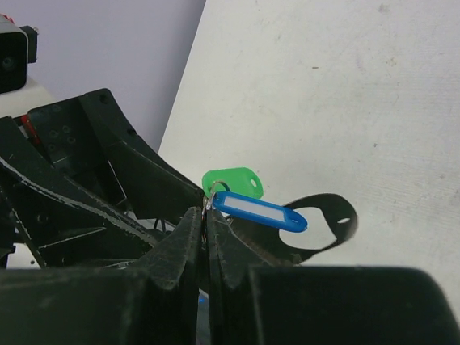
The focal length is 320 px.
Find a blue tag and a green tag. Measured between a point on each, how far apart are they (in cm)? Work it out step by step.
Blue tag: at (245, 208), depth: about 15.8 cm
Green tag: at (242, 180), depth: about 17.9 cm
Difference in the image plane: about 1.3 cm
Depth difference = 17.9 - 15.8 = 2.1 cm
Total distance = sqrt(difference in the image plane^2 + depth difference^2) = sqrt(1.3^2 + 2.1^2) = 2.5 cm
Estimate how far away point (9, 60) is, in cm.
19.5
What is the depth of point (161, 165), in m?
0.21
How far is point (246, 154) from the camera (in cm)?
62.0
